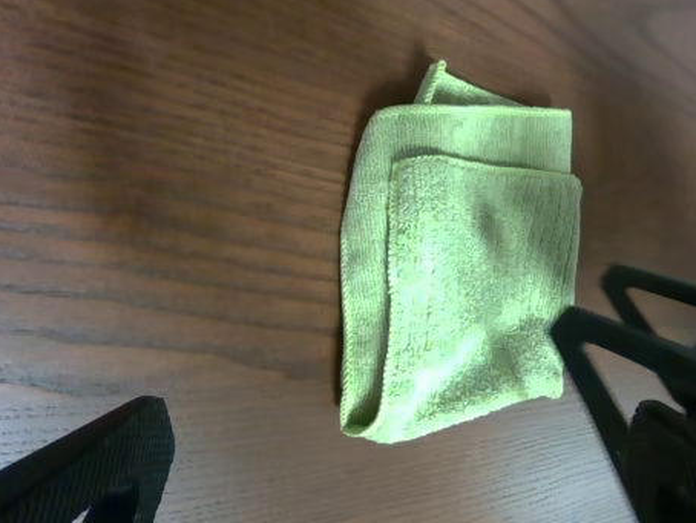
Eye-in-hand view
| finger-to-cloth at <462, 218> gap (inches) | 7 |
